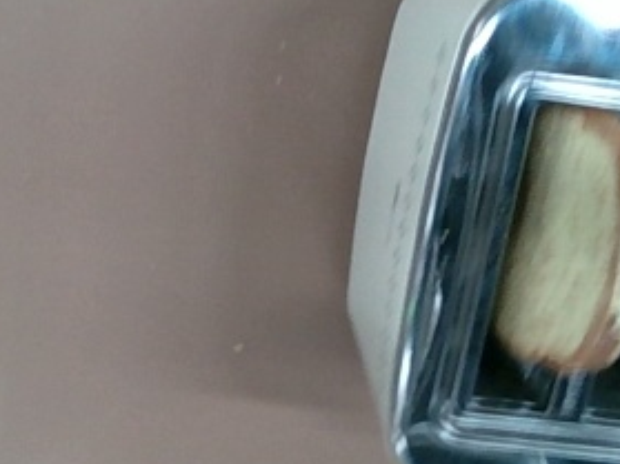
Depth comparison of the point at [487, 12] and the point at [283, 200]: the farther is the point at [283, 200].
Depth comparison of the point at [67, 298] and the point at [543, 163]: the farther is the point at [67, 298].
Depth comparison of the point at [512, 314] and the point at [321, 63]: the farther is the point at [321, 63].
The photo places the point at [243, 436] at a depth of 59 centimetres.
